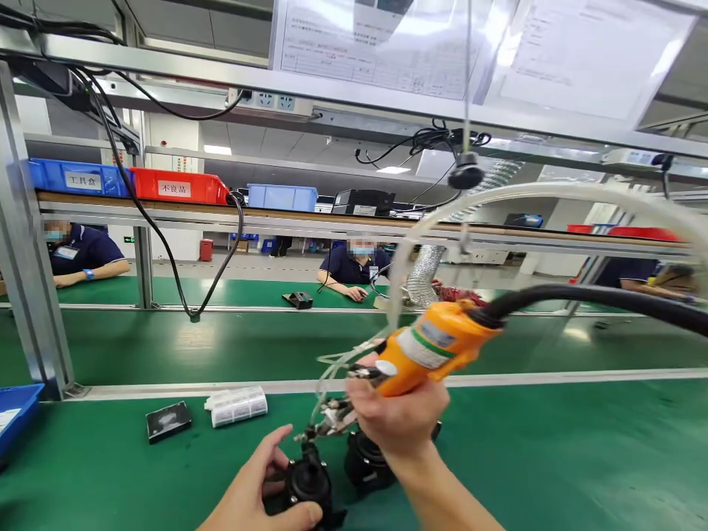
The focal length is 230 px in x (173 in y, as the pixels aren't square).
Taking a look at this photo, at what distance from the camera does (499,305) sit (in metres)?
0.185

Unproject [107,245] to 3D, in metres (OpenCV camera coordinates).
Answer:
(-1.328, -0.144, 0.912)

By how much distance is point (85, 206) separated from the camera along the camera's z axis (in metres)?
0.257

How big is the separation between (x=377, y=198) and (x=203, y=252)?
397.6cm

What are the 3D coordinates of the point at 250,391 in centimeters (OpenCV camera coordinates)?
(-20.3, 34.3, 43.5)

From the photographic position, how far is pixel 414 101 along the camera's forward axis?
1.207 ft

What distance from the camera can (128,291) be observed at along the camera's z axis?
98.8 cm

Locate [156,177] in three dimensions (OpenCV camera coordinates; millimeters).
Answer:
(-299, -186, 278)

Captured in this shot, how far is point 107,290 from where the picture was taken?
0.891 meters

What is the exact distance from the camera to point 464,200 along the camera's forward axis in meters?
0.303

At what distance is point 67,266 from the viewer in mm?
803

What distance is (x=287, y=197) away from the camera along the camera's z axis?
1.357 feet

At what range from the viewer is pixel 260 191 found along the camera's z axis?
405 mm

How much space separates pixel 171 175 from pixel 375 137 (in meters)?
0.472
